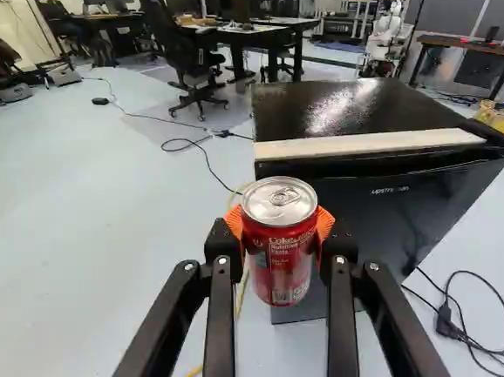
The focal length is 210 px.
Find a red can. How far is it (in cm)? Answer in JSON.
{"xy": [281, 205], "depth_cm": 15.0}
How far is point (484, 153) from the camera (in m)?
0.373
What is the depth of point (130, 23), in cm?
379.7
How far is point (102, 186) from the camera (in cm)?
140.0
